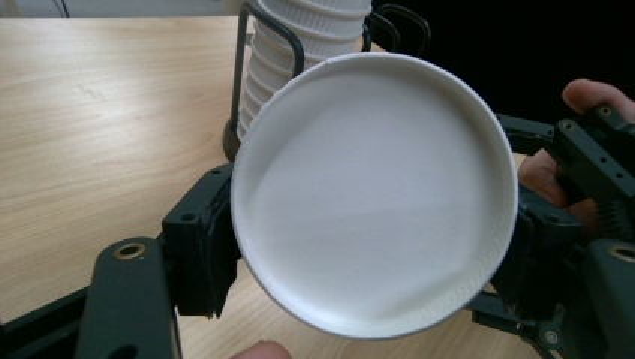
Input: Does the white paper cup @ (376, 186) measure less than 2 inches from side to side?
A. Yes B. No
Output: B
